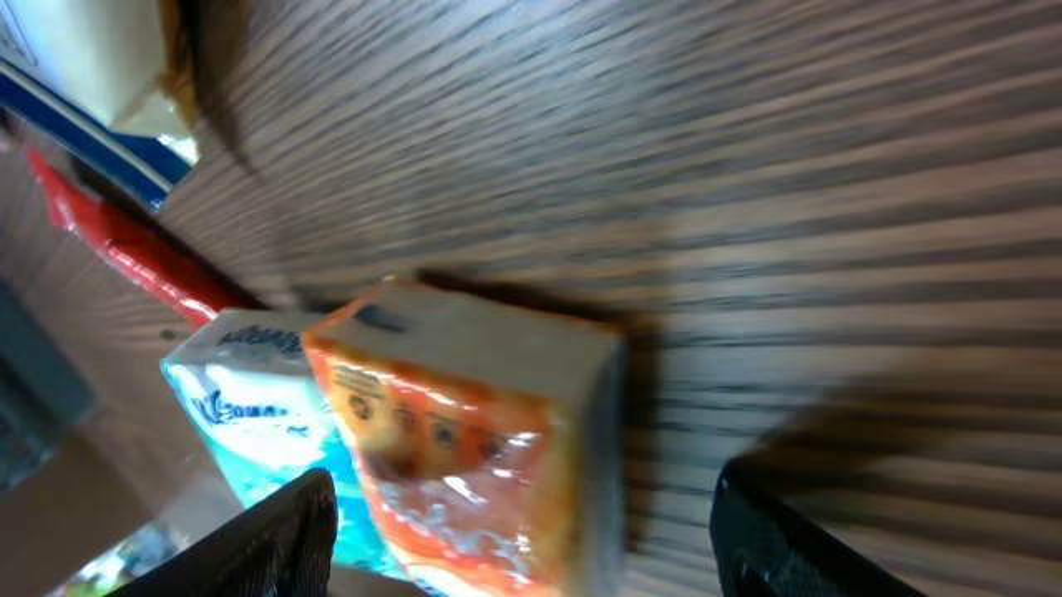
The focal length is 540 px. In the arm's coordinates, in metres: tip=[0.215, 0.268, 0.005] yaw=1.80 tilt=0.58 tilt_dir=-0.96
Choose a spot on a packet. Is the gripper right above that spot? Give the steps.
Packet: pixel (470, 382)
Going straight down, the gripper lands at: (524, 495)
Error right in the picture: about -0.006 m
Error up in the picture: about 0.028 m
Picture right, in the arm's axes = (cos(yaw), sin(yaw)) = (cos(1.80), sin(1.80)) = (-0.227, 0.974)
Picture up, in the arm's axes = (-sin(yaw), cos(yaw)) = (-0.974, -0.227)
Move = error right * picture right + error up * picture up = -0.006 * (-0.227, 0.974) + 0.028 * (-0.974, -0.227) = (-0.026, -0.012) m
New position = tip + move = (0.215, 0.268) + (-0.026, -0.012) = (0.189, 0.256) m
Distance to move = sqrt((-0.026)^2 + (-0.012)^2) = 0.029 m
Lined up (within 0.02 m)? 0.029 >= 0.02, so no
